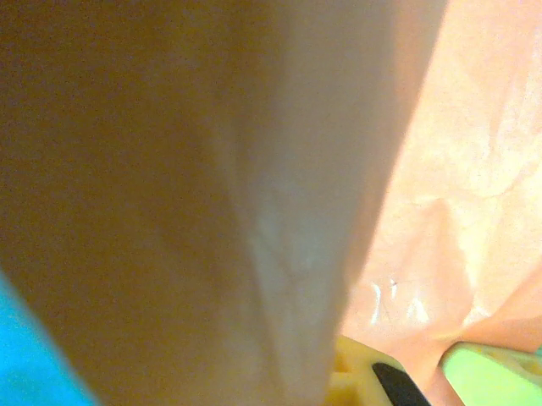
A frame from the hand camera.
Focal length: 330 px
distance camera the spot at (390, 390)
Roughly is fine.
About 6 centimeters.

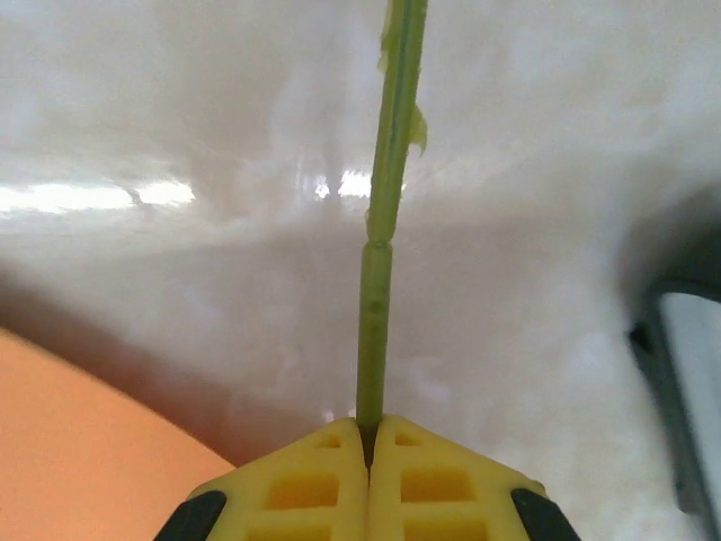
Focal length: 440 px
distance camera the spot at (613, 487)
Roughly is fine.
About 15 centimeters.

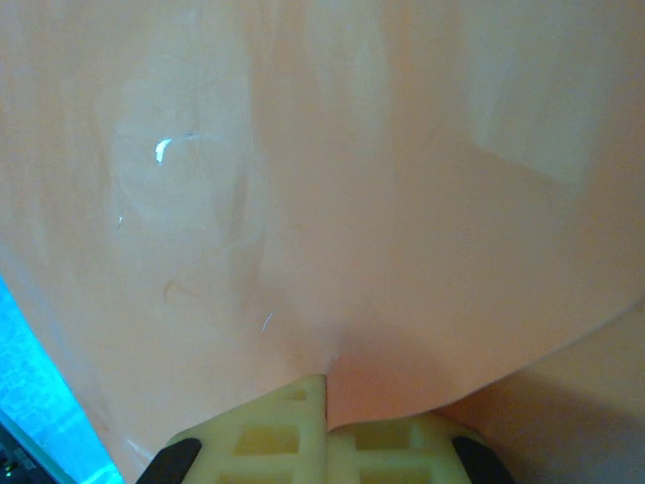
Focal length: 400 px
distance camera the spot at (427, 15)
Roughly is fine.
About 6 centimeters.

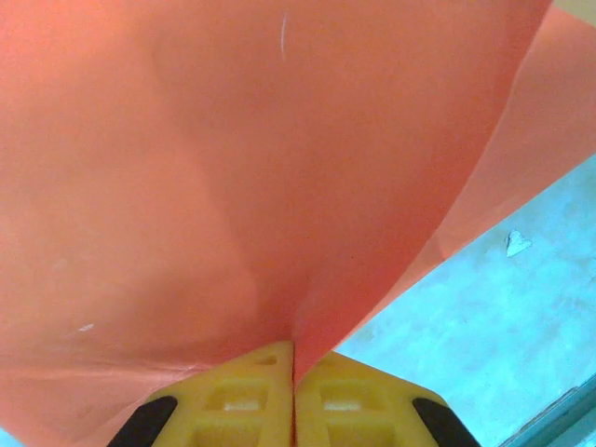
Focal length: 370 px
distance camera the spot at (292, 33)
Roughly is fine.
About 13 centimeters.

